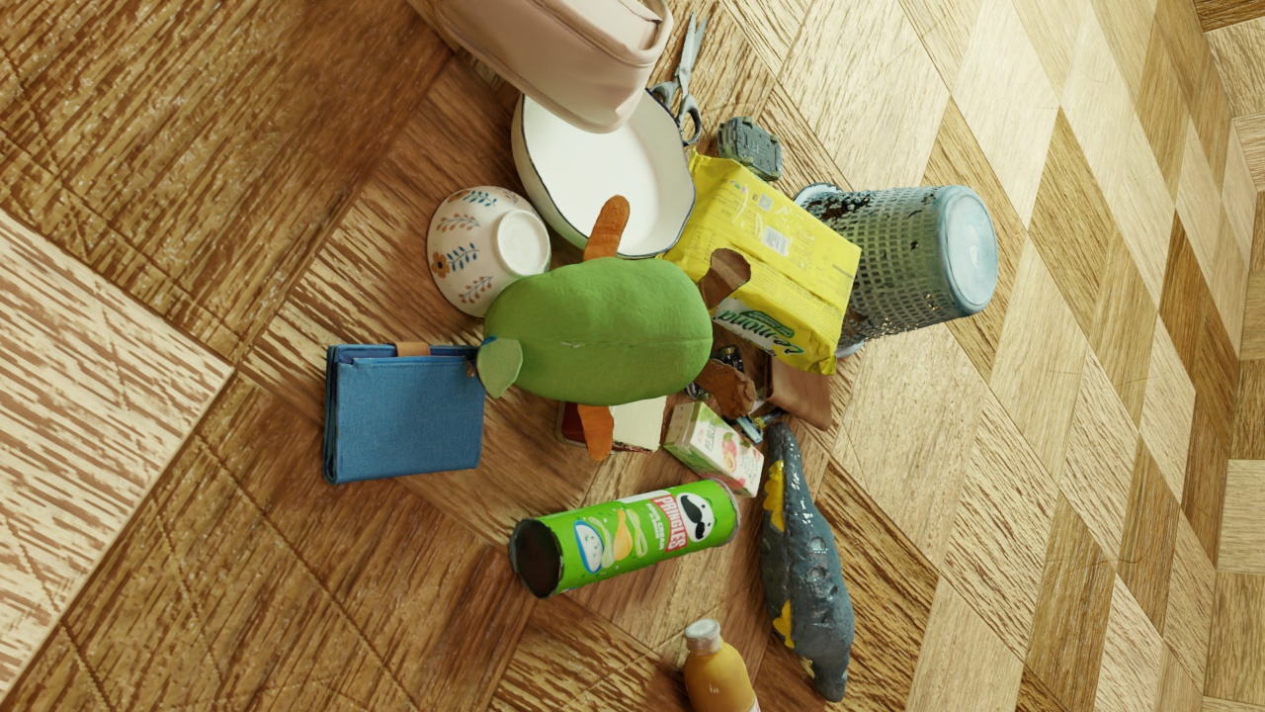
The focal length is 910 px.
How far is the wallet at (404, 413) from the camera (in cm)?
71.0
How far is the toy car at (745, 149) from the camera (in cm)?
104.1
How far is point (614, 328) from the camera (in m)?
0.715
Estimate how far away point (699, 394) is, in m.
0.950
